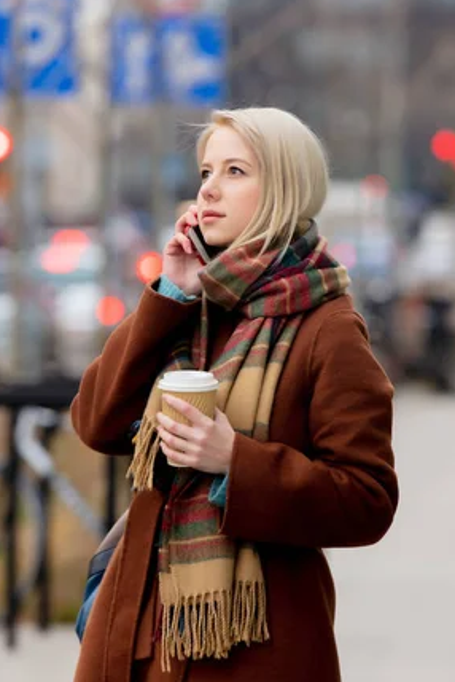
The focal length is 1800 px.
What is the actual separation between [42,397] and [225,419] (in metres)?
3.90

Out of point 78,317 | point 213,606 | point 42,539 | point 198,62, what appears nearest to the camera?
point 213,606

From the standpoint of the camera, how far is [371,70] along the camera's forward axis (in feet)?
148

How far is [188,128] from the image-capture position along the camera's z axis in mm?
3600

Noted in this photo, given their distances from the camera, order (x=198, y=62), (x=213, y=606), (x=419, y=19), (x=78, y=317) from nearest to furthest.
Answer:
(x=213, y=606) < (x=198, y=62) < (x=78, y=317) < (x=419, y=19)

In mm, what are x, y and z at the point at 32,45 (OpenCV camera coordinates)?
(-1267, -1919, 11701)

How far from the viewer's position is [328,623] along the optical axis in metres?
3.28

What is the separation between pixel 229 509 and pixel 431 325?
695 inches

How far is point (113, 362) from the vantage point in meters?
3.32

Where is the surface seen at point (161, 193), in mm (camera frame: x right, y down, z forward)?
(-665, -1481, 18121)

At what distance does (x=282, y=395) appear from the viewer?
3.20m

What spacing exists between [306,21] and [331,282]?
24.4 meters

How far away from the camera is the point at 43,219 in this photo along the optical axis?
132ft

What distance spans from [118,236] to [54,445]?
783 inches

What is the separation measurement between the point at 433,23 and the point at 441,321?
4199 centimetres

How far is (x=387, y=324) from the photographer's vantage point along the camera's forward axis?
20.4 m

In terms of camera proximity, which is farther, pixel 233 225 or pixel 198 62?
pixel 198 62

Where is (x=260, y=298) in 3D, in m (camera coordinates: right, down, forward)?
(0.06, -0.07, 3.20)

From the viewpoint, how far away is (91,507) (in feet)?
29.3

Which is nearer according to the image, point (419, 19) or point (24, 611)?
point (24, 611)

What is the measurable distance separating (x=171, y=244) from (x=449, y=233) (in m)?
31.7

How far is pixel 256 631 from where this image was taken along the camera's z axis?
3.18 metres

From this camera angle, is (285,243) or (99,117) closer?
(285,243)
